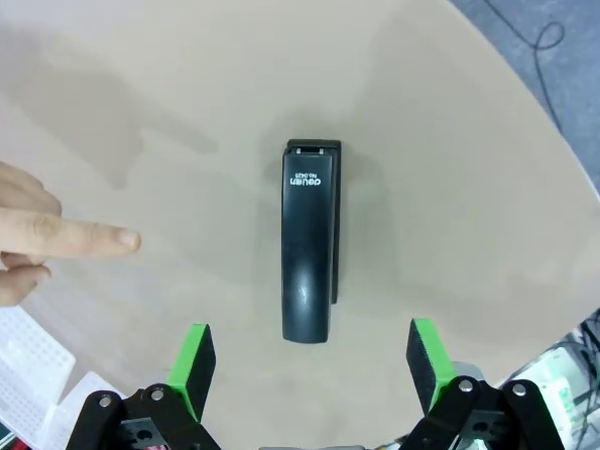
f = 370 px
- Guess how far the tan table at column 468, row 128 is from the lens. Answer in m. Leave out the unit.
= 0.202
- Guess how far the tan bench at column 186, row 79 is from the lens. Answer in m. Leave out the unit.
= 0.214
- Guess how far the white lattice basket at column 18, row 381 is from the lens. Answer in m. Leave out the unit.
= 0.464
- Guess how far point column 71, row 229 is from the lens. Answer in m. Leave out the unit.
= 0.153
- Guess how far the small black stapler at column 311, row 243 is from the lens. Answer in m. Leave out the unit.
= 0.202
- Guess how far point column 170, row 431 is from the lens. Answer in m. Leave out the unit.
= 0.077
